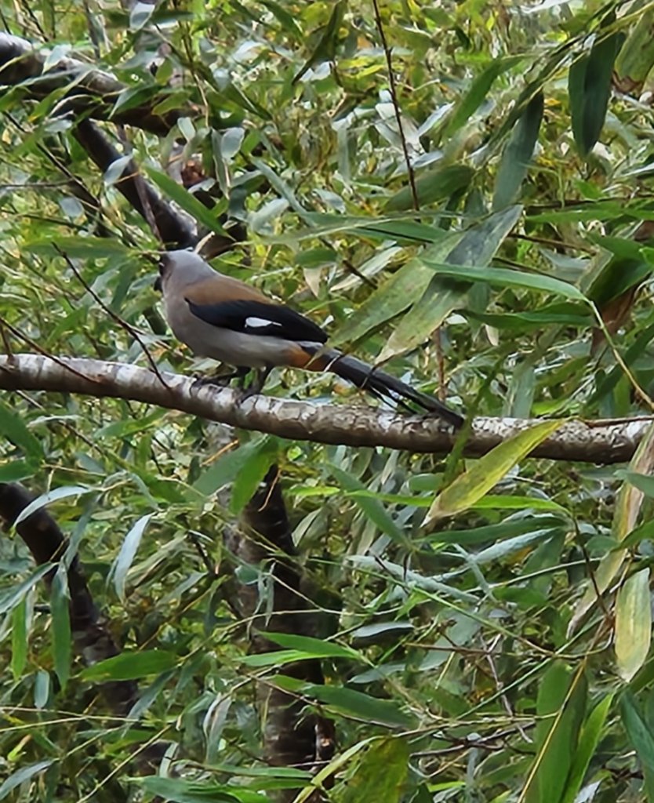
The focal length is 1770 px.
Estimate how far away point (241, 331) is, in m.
2.35
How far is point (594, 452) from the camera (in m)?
1.54
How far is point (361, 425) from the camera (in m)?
1.64
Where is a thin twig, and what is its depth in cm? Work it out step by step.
Location: (113, 315)
Endpoints: (56, 243), (166, 386)
Size in pixels = √((166 - 56)² + (386 - 243)²) = 180 px
Actual size ≈ 18.1 cm
Depth = focal length · actual size / size in pixels = 1770 · 18.1 / 180 = 178.0 cm
